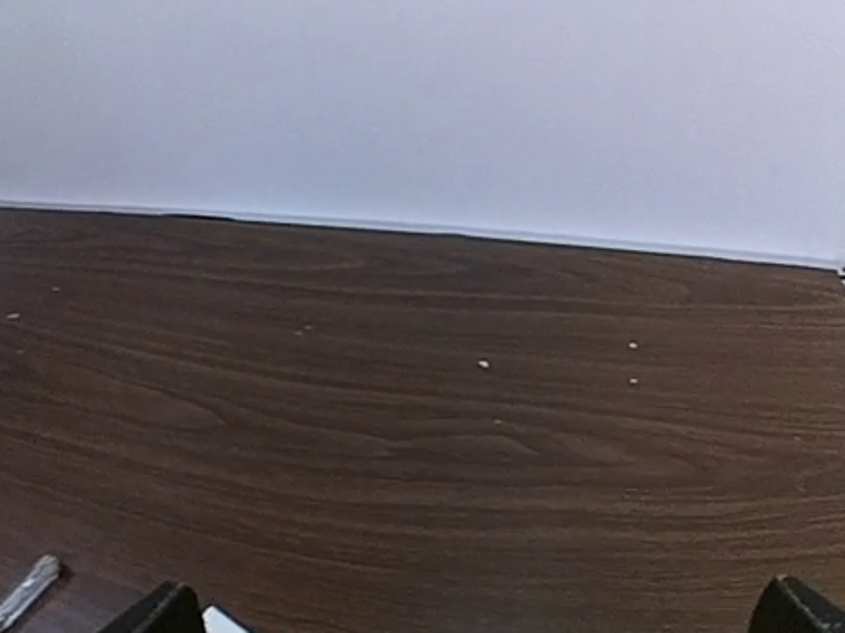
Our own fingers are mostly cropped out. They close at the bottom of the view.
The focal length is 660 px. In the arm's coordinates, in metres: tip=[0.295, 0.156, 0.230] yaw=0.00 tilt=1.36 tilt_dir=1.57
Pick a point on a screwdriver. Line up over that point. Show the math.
Screwdriver: at (47, 568)
Going straight down, the gripper lands: below the picture
Gap right in the picture ≈ -0.249 m
Gap up in the picture ≈ 0.102 m
Picture right, in the arm's axes = (cos(yaw), sin(yaw)) = (cos(0.00), sin(0.00)) = (1.000, 0.000)
Picture up, in the arm's axes = (-sin(yaw), cos(yaw)) = (0.000, 1.000)
Move = gap right * picture right + gap up * picture up = -0.249 * (1.000, 0.000) + 0.102 * (0.000, 1.000) = (-0.249, 0.102) m
Goal = tip + move = (0.295, 0.156) + (-0.249, 0.102) = (0.046, 0.258) m
Length of the move = sqrt((-0.249)^2 + 0.102^2) = 0.269 m
Lined up to begin with (within 0.02 m)? 0.269 >= 0.02, so no
